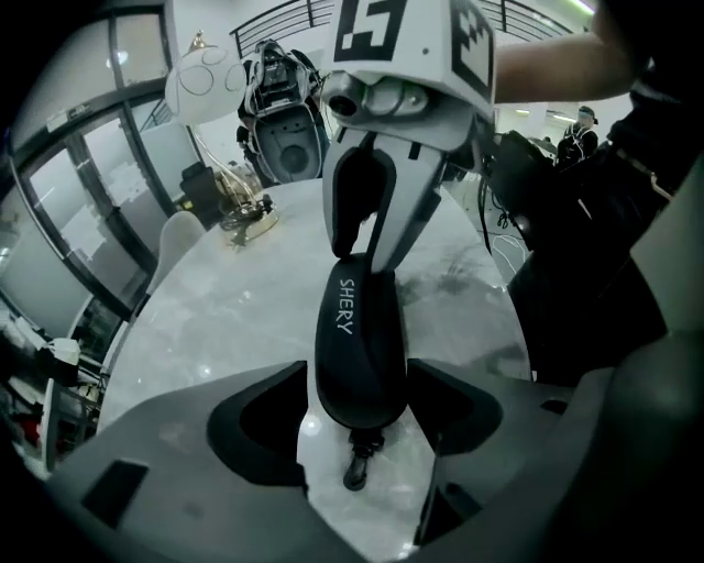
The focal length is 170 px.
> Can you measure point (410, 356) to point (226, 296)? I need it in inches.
10.2
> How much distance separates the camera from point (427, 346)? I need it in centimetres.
14.7
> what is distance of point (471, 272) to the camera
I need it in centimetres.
19.6
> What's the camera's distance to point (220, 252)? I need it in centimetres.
29.4
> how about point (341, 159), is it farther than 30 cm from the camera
no
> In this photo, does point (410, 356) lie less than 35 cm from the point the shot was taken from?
yes
